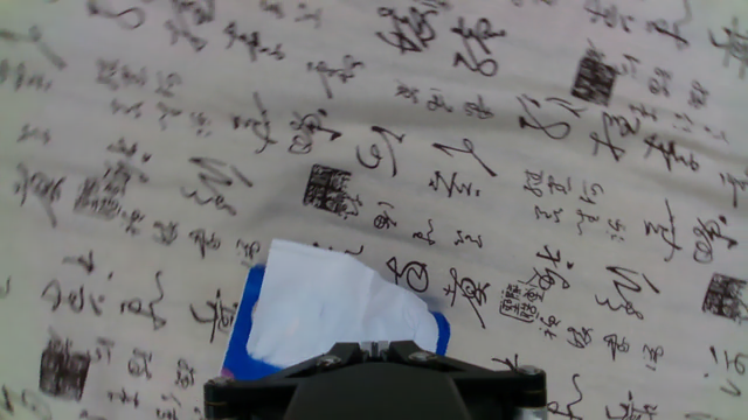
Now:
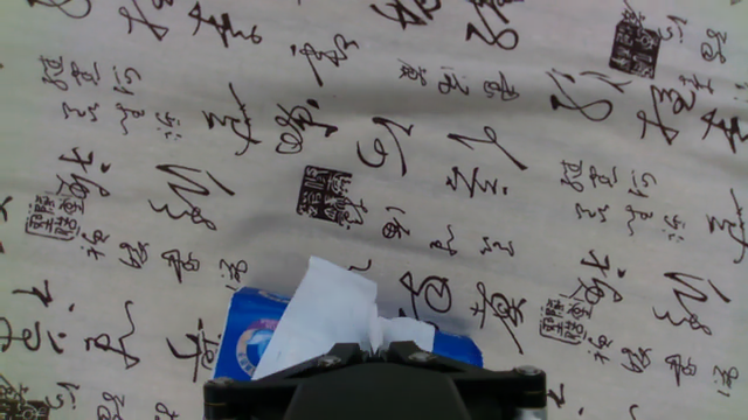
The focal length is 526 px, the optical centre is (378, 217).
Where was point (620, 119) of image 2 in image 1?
[576, 138]
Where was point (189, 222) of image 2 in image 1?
[214, 207]
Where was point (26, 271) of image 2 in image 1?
[73, 243]
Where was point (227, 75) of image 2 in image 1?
[253, 84]
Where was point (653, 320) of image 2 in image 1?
[595, 305]
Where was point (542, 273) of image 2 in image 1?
[505, 263]
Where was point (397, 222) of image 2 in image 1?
[387, 215]
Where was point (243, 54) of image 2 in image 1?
[267, 67]
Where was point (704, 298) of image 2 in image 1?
[638, 288]
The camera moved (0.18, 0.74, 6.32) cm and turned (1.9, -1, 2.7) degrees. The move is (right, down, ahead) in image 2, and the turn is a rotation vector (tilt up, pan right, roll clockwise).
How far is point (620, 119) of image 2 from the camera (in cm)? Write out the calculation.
Match in image 1: (576, 138)
Lens distortion: small
Corrected for the turn = (576, 138) rotated by (-1.9, 1, -2.7) degrees = (582, 146)
Parallax in x = 582 - 620 = -38 px
Pixels from centre = 582 - 378 = 204 px
Depth = (focal length * move right - pixels from centre * move ahead) / parallax = (526 * 0.18 - 204 * 6.32) / (-38) = (94.68 - 1289.28) / (-38) = -1194.6 / (-38) = 31.4 cm
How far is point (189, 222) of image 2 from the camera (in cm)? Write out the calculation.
Match in image 1: (214, 207)
Lens distortion: small
Corrected for the turn = (214, 207) rotated by (-1.9, 1, -2.7) degrees = (224, 232)
Parallax in x = 224 - 189 = 35 px
Pixels from centre = 224 - 378 = -154 px
Depth = (focal length * move right - pixels from centre * move ahead) / parallax = (526 * 0.18 - (-154) * 6.32) / 35 = (94.68 - (-973.28)) / 35 = 1067.96 / 35 = 30.5 cm
